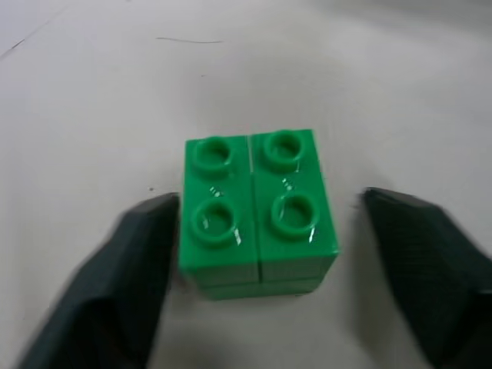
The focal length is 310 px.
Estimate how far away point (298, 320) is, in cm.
8.3
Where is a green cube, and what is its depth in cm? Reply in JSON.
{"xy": [217, 240], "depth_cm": 6.7}
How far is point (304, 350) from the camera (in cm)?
7.9
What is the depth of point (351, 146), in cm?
11.0
